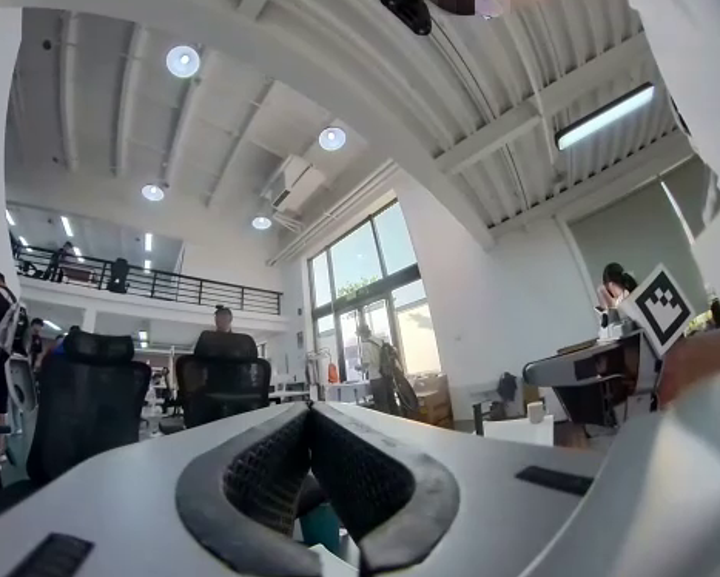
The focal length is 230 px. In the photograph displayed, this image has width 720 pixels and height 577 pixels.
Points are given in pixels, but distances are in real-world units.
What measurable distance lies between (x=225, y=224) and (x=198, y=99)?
386.3 cm

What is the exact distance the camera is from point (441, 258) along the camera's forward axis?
14.329 ft

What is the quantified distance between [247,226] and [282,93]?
4461mm

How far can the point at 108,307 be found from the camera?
3280 mm

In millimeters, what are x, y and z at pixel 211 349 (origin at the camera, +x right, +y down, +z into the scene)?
(-789, 340, 1067)

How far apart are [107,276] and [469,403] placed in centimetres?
819.3

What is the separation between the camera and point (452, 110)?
5.584 feet

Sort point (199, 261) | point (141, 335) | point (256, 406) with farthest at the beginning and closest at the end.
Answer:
point (199, 261), point (141, 335), point (256, 406)

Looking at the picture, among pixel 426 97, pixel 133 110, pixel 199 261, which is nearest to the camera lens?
pixel 426 97

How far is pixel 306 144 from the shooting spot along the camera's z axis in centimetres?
515.9

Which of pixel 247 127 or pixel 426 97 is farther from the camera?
pixel 247 127

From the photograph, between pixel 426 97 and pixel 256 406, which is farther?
pixel 426 97

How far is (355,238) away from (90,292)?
6.800 meters

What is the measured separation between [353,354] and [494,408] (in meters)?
3.248

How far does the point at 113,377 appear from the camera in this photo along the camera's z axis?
0.642 m

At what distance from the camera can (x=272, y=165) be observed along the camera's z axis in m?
5.544

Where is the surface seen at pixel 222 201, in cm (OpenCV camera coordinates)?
(-412.6, -276.8, 608.0)

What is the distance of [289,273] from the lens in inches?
297.36

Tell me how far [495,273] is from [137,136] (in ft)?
26.605

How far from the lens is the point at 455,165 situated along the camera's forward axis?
2.029 meters

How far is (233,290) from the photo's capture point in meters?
6.234

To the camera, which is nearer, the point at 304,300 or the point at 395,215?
the point at 395,215

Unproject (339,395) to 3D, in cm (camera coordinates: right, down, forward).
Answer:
(-25.3, 160.5, 329.5)
